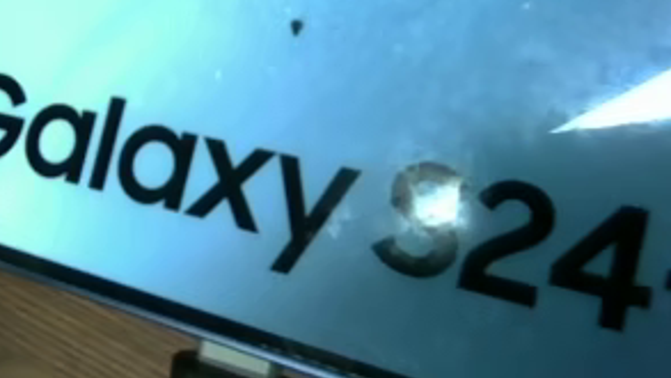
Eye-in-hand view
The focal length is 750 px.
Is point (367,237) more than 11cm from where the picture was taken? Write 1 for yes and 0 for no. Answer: 0
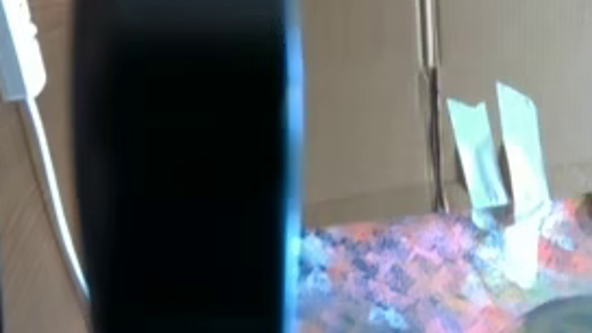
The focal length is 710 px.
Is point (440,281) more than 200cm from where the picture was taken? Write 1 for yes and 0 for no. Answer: 0
